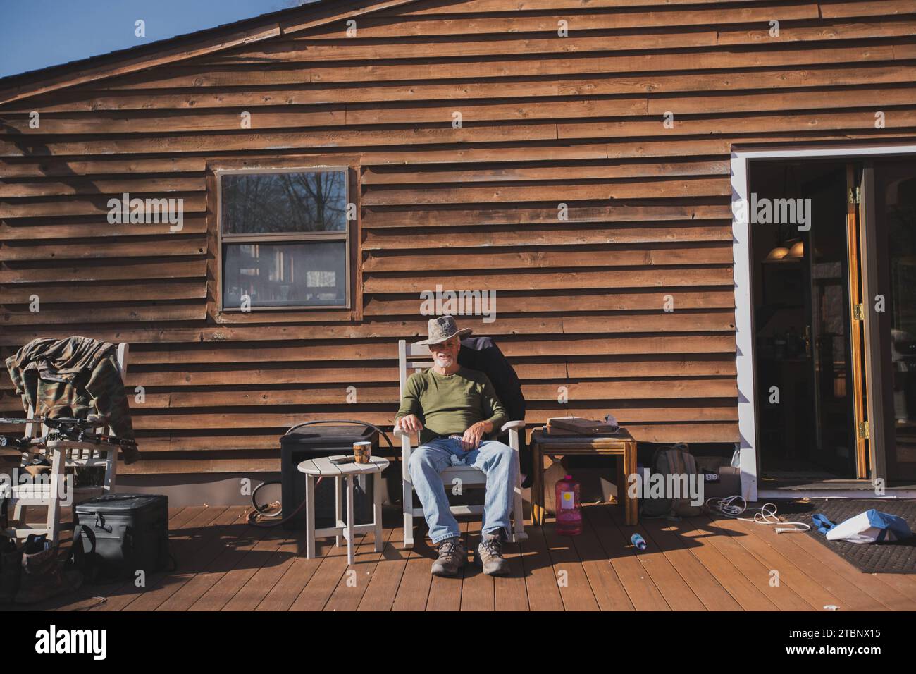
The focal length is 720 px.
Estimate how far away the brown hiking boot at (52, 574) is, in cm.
304.7
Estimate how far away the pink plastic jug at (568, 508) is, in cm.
395.3
